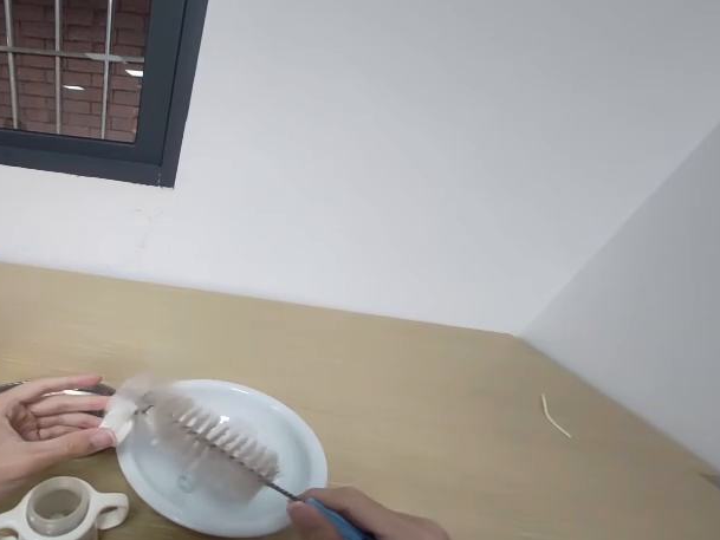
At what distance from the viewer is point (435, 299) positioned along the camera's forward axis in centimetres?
123.0

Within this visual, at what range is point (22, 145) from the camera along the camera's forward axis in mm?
557

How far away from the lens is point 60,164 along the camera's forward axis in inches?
23.55

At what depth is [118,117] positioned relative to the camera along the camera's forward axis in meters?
1.28

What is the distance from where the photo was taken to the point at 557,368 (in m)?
0.94

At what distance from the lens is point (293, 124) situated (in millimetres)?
1111

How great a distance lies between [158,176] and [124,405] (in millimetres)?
626

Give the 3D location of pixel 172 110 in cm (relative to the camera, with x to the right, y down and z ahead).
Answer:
(-31.2, -38.9, 62.2)

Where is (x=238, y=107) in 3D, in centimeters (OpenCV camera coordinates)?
(-32.3, -62.1, 106.7)

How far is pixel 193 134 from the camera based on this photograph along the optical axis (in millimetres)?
1026

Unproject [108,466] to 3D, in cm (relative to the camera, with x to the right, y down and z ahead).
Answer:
(-22.3, 25.9, 28.3)

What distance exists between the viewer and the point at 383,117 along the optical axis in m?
1.13

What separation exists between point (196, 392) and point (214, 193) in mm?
936

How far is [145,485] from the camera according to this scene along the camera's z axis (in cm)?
24.5
